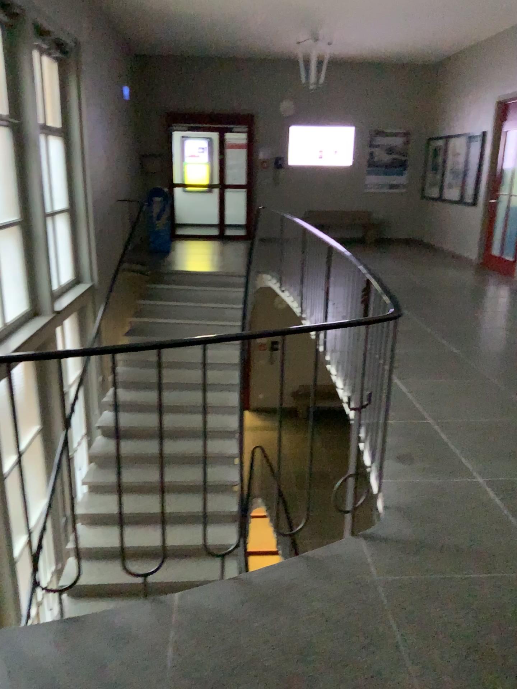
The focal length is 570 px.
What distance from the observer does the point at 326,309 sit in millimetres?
4316

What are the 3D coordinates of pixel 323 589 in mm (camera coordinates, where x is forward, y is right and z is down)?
(2020, 231, 890)

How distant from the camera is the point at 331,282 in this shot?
425cm

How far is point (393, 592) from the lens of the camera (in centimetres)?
202

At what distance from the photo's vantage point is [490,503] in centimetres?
257

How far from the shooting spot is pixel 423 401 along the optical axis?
12.2 ft

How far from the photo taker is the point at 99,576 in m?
1.94

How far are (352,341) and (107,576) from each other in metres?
2.67

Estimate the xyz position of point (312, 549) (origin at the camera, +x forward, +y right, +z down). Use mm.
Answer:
(2248, 215, 832)

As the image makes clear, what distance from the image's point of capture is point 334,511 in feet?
7.90

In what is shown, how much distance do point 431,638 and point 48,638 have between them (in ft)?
3.93

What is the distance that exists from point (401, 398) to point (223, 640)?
228cm

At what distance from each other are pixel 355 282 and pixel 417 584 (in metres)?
2.40

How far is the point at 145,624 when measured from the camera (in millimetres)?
1841

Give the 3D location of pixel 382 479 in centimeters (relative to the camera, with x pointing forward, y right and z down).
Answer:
(275, 60, 68)

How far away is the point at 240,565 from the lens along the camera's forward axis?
2.13 metres
